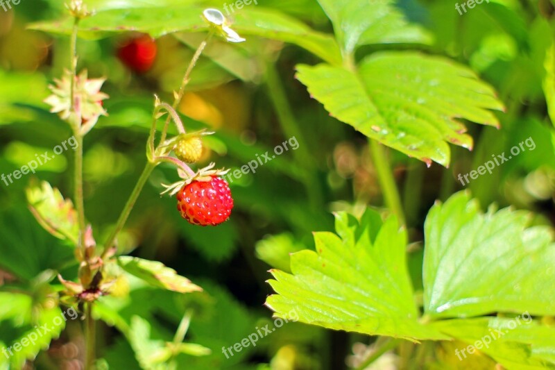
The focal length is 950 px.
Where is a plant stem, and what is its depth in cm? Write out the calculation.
Pixel: (79, 188)
Edge pixels: (78, 131), (83, 255)
Span in pixels = √((83 - 78)² + (255 - 131)²) = 124 px
Actual span ≈ 2.4 cm
Distance from the camera = focal length · actual span / span in pixels = 950 · 2.4 / 124 = 18.4 cm
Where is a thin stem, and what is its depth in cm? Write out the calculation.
Pixel: (78, 138)
Edge pixels: (75, 17), (84, 248)
Span in pixels = √((84 - 75)² + (248 - 17)²) = 231 px
Actual span ≈ 4.4 cm
Distance from the camera = focal length · actual span / span in pixels = 950 · 4.4 / 231 = 18.1 cm
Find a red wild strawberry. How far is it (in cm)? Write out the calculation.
Pixel: (205, 201)
Edge pixels: (177, 206), (232, 198)
Span in pixels = √((232 - 177)² + (206 - 198)²) = 56 px
Actual span ≈ 1.0 cm
Distance from the camera = focal length · actual span / span in pixels = 950 · 1.0 / 56 = 17.0 cm
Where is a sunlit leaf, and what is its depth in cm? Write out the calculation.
Pixel: (157, 274)
Edge pixels: (118, 259), (200, 291)
Span in pixels = √((200 - 118)² + (291 - 259)²) = 88 px
Actual span ≈ 1.7 cm
Distance from the camera = focal length · actual span / span in pixels = 950 · 1.7 / 88 = 18.4 cm
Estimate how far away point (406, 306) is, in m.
0.191
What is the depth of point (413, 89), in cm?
21.2
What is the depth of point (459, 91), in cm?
21.1
